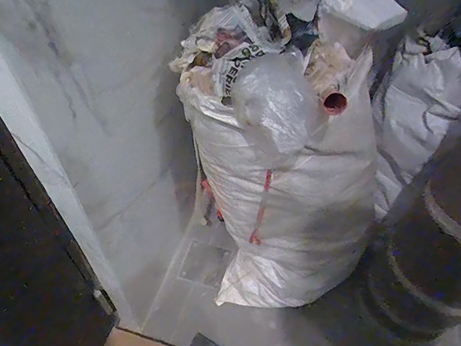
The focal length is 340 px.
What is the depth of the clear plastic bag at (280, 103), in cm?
45.9
